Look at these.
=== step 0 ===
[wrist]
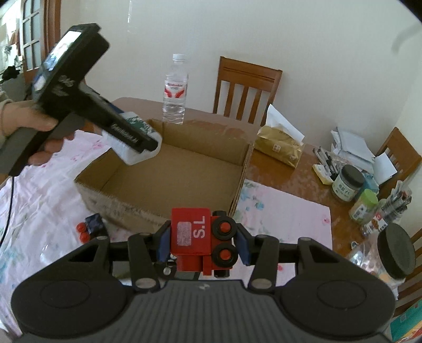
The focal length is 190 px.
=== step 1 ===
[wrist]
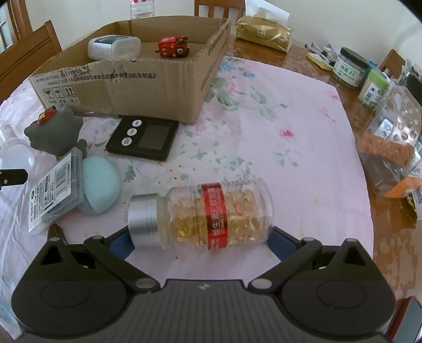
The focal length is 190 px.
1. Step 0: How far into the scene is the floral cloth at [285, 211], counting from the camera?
Roughly 0.377 m
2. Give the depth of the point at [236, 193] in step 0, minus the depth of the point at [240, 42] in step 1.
-0.078 m
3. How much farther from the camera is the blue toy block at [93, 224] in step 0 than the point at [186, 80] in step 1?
0.118 m
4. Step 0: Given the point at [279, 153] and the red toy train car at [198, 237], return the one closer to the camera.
The red toy train car at [198, 237]
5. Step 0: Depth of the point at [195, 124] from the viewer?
Roughly 0.600 m
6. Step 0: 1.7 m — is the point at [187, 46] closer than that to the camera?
Yes
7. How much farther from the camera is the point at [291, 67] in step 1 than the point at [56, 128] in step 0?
0.163 m
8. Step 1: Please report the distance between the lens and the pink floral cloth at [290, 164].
Roughly 0.188 m
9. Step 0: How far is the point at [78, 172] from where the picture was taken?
Roughly 0.383 m
